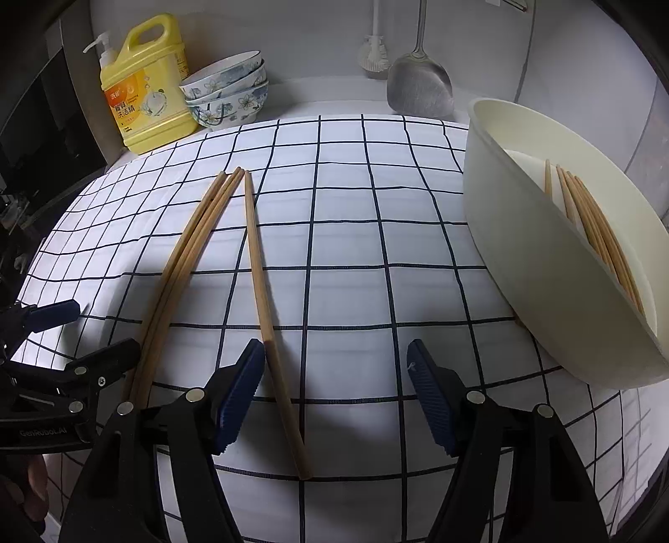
The distance separating the cream bowl seen at <543, 267> and pixel <347, 290> is roughly 11 cm.
The cream bowl seen at <543, 267> has a depth from the camera of 9 cm.
Pixel <136, 252> lies at a distance from the hanging metal spatula seen at <418, 88> of about 36 cm.
The hanging metal spatula seen at <418, 88> and pixel <294, 414> differ in depth, and the closer of them is pixel <294, 414>.
The distance between the lens and pixel <347, 290> is 15 cm.
Going straight from pixel <171, 95> to pixel <170, 101> covers 1 cm.
